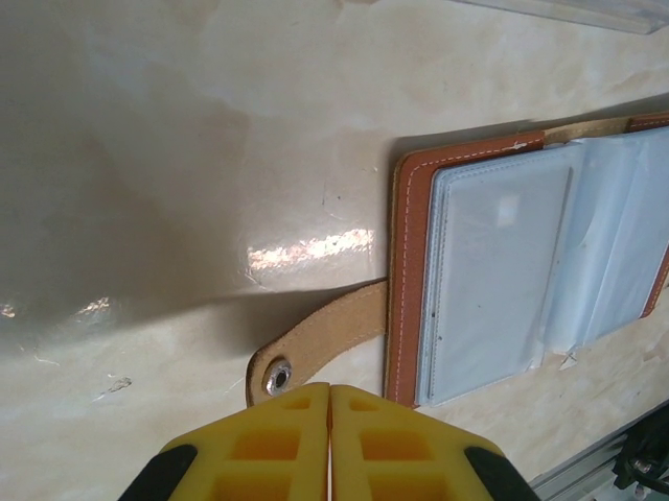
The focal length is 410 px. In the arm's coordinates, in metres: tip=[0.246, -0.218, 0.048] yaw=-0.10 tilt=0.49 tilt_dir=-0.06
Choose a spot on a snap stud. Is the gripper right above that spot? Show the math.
Snap stud: pixel (278, 376)
Spot straight below the gripper: (291, 348)
Error right in the image ≈ -0.005 m
Error up in the image ≈ -0.006 m
Image right, in the arm's axes = (cos(yaw), sin(yaw)) = (cos(-0.10), sin(-0.10)) = (0.995, -0.100)
Image up, in the arm's axes = (-sin(yaw), cos(yaw)) = (0.100, 0.995)
Move = error right * image right + error up * image up = -0.005 * (0.995, -0.100) + (-0.006) * (0.100, 0.995) = (-0.006, -0.005) m
New position = tip + move = (0.246, -0.218) + (-0.006, -0.005) = (0.240, -0.223) m
Length of the move = sqrt((-0.006)^2 + (-0.005)^2) = 0.008 m
Lined up (within 0.02 m)? 0.008 < 0.02, so yes
